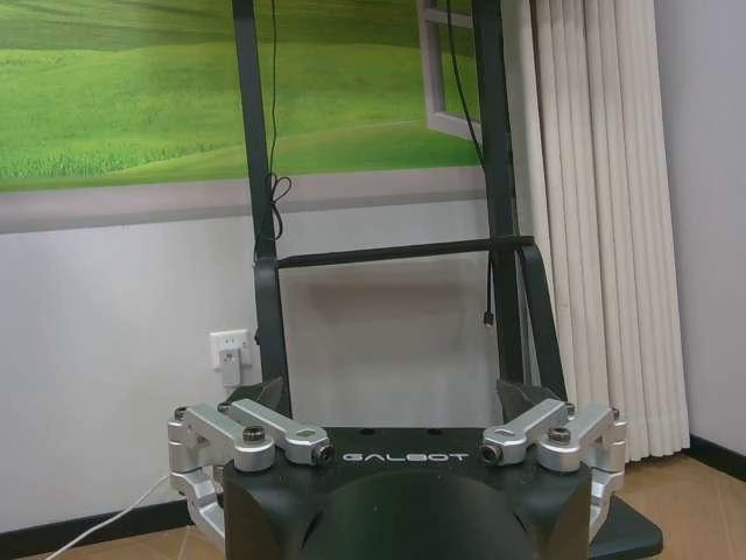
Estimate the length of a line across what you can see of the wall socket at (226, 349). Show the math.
Real size ≈ 8.4 cm
Edge pixels: (211, 351), (249, 348)
Size in pixels = √((249 - 211)² + (351 - 348)²) = 38 px
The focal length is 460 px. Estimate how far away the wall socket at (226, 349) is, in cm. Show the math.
Depth = focal length · real size / size in pixels = 460 · 8.4 / 38 = 101.7 cm
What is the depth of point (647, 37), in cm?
104.5
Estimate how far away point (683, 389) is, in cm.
110.2
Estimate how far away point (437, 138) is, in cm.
110.6
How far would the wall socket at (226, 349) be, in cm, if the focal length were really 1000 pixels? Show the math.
Depth = focal length · real size / size in pixels = 1000 · 8.4 / 38 = 221.1 cm
